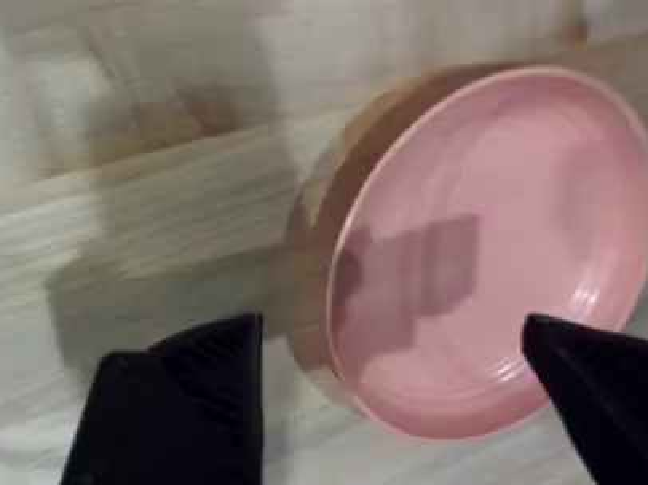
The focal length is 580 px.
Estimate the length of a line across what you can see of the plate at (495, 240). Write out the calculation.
Actual size ≈ 17.4 cm
Edges: (352, 393), (631, 109)
Size in pixels = √((631 − 352)² + (393 − 109)²) = 398 px
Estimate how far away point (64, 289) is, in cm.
22.2
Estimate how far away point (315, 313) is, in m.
0.263
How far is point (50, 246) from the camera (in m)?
0.214
